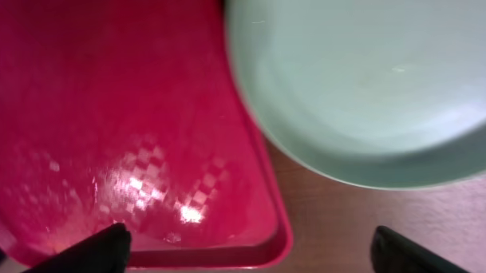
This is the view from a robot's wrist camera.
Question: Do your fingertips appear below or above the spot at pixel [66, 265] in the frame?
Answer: above

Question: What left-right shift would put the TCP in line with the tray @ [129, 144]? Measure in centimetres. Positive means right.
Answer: -11.0

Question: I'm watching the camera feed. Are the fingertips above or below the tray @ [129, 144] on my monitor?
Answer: below

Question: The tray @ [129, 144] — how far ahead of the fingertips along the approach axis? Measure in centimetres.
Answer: 14.1

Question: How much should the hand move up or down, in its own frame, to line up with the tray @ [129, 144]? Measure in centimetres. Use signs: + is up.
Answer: -2.8

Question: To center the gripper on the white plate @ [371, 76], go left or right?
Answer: right

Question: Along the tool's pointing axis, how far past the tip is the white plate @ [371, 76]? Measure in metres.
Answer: 0.092

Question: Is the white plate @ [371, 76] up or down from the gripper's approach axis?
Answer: up

